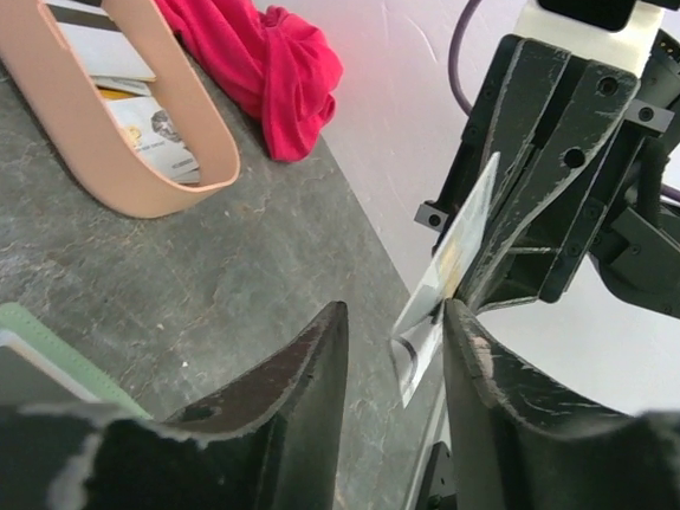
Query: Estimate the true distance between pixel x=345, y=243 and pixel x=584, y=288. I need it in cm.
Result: 32.0 centimeters.
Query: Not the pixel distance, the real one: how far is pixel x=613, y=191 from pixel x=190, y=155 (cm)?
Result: 26.6 centimeters.
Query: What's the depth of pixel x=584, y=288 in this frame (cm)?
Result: 62.5 centimeters.
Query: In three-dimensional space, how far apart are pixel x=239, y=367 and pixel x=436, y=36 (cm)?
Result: 47.2 centimeters.
